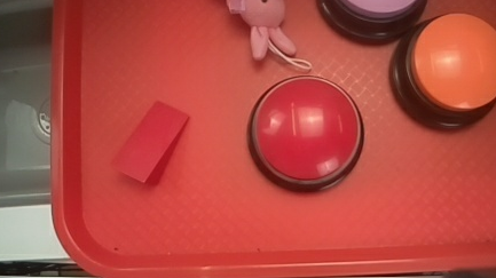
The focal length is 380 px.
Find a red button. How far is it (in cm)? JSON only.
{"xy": [306, 128], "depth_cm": 27.0}
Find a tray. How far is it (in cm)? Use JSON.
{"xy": [291, 240], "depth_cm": 29.4}
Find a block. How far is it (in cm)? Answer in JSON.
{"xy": [152, 143], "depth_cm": 28.2}
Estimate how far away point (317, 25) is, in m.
0.301
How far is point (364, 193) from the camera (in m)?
0.296
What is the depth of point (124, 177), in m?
0.293
